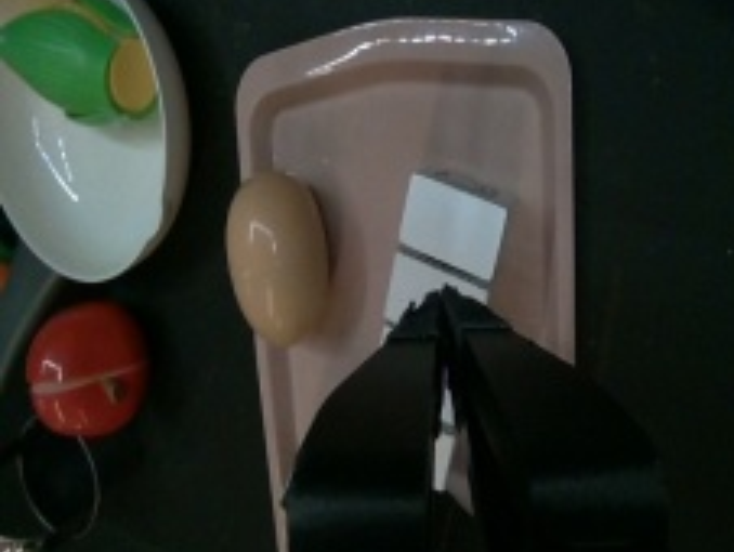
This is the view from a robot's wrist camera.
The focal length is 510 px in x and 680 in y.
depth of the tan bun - 8.7 inches
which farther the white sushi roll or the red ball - the red ball
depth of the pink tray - 8.5 inches
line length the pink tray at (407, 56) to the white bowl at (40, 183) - 8.4 inches
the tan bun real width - 1.7 inches
